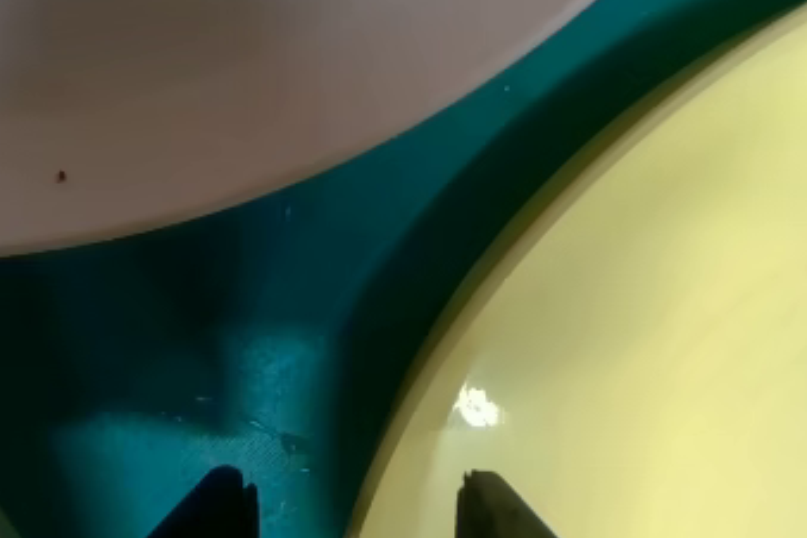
finger alignment to the plate at (767, 363): Right by 5.5 cm, then up by 1.2 cm
